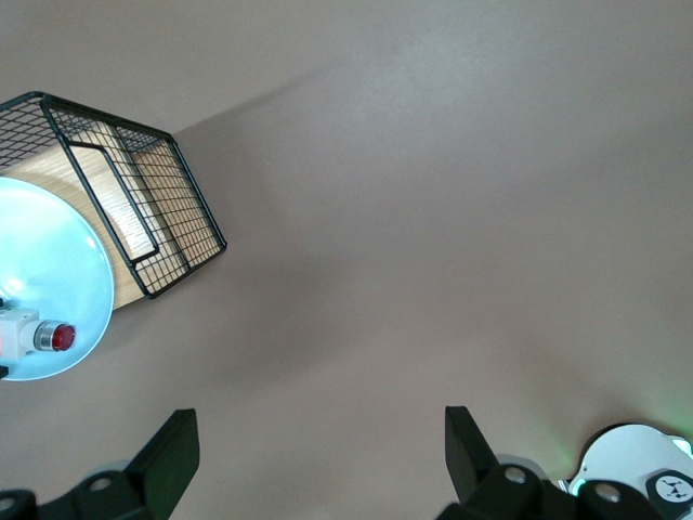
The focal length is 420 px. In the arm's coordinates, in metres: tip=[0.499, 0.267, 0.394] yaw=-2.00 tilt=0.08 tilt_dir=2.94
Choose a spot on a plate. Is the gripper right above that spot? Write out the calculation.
Plate: pixel (43, 272)
Going straight down, the gripper lands at: (332, 249)
Error right in the image ≈ -0.260 m
Error up in the image ≈ 0.012 m (measured in the arm's xy plane; from this camera angle, the point appears below the landing spot)
Image right, in the arm's axes = (cos(yaw), sin(yaw)) = (cos(-2.00), sin(-2.00)) = (-0.416, -0.909)
Image up, in the arm's axes = (-sin(yaw), cos(yaw)) = (0.909, -0.416)
Move = error right × image right + error up × image up = -0.260 × (-0.416, -0.909) + 0.012 × (0.909, -0.416) = (0.119, 0.231) m
New position = tip + move = (0.499, 0.267) + (0.119, 0.231) = (0.618, 0.498) m
Distance to move = √(0.119² + 0.231²) = 0.260 m
Lined up (within 0.02 m)? 0.260 ≥ 0.02, so no
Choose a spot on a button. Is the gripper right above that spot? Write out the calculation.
Button: pixel (27, 337)
Going straight down, the gripper lands at: (332, 249)
Error right in the image ≈ -0.270 m
Error up in the image ≈ -0.043 m
Image right, in the arm's axes = (cos(yaw), sin(yaw)) = (cos(-2.00), sin(-2.00)) = (-0.416, -0.909)
Image up, in the arm's axes = (-sin(yaw), cos(yaw)) = (0.909, -0.416)
Move = error right × image right + error up × image up = -0.270 × (-0.416, -0.909) + (-0.043) × (0.909, -0.416) = (0.073, 0.263) m
New position = tip + move = (0.499, 0.267) + (0.073, 0.263) = (0.572, 0.530) m
Distance to move = √(0.073² + 0.263²) = 0.273 m
Lined up (within 0.02 m)? 0.273 ≥ 0.02, so no
